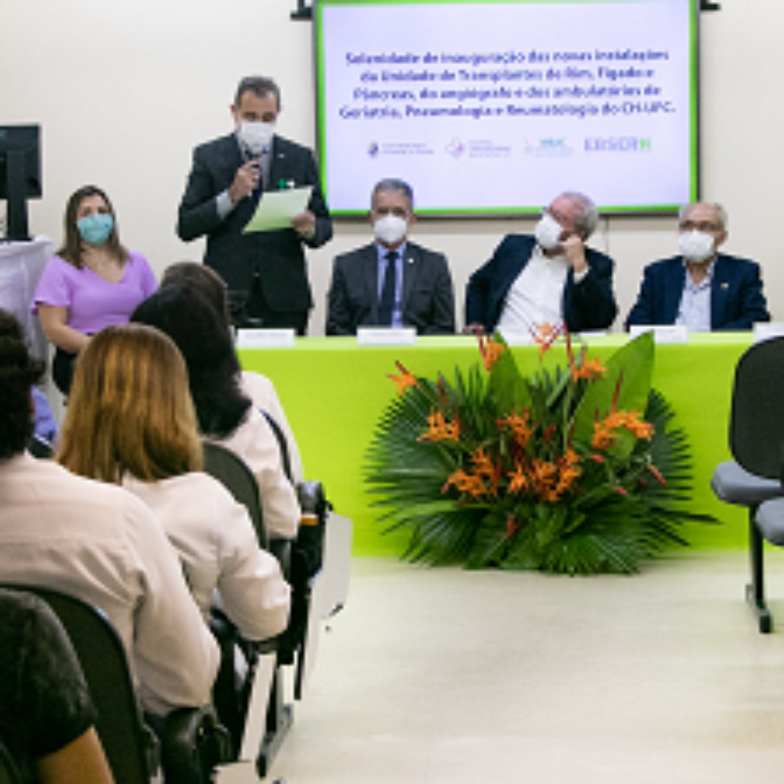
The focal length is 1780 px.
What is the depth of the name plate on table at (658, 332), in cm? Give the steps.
Edge pixels: (630, 335), (689, 333)
True span ~ 21.2 cm
Span in the image = sqrt((689 - 630)**2 + (335 - 333)**2) = 59 px
Distance = focal length * true span / span in the image = 1780 * 21.2 / 59 = 639.6 cm
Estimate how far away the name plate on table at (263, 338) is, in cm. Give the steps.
Edge pixels: (235, 338), (297, 338)
True span ~ 22.0 cm
Span in the image = 297 - 235 = 62 px
Distance = focal length * true span / span in the image = 1780 * 22.0 / 62 = 631.6 cm
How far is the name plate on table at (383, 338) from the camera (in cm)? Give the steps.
Edge pixels: (356, 337), (417, 337)
True span ~ 21.5 cm
Span in the image = 417 - 356 = 61 px
Distance = focal length * true span / span in the image = 1780 * 21.5 / 61 = 627.4 cm
